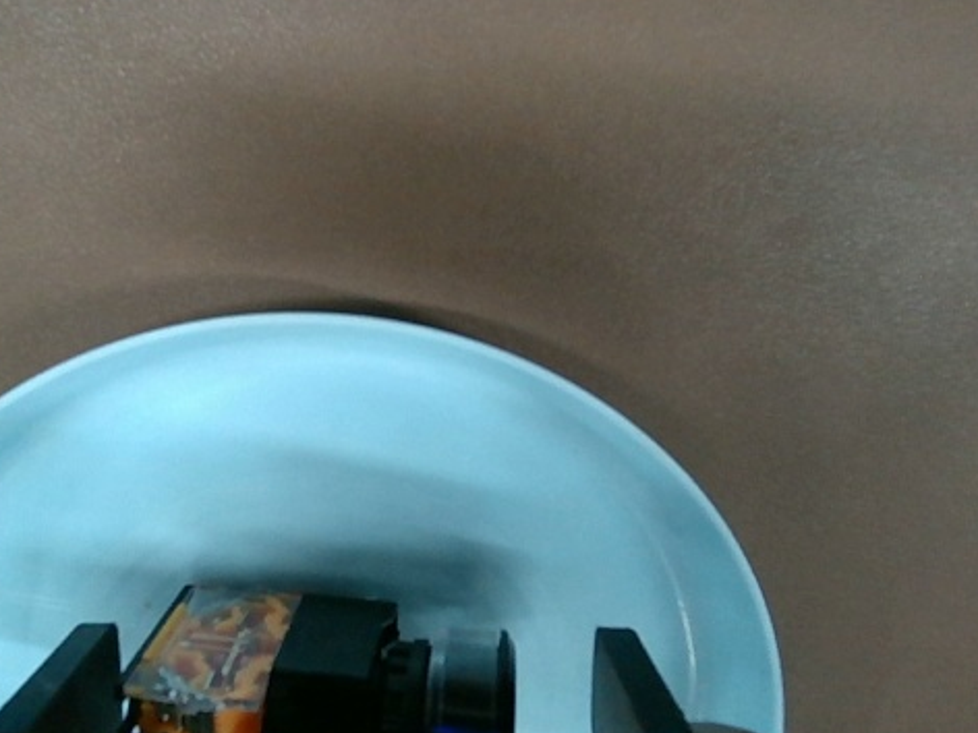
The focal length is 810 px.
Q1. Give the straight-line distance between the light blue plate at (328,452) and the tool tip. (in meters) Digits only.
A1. 0.047

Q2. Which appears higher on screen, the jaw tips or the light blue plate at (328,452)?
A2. the light blue plate at (328,452)

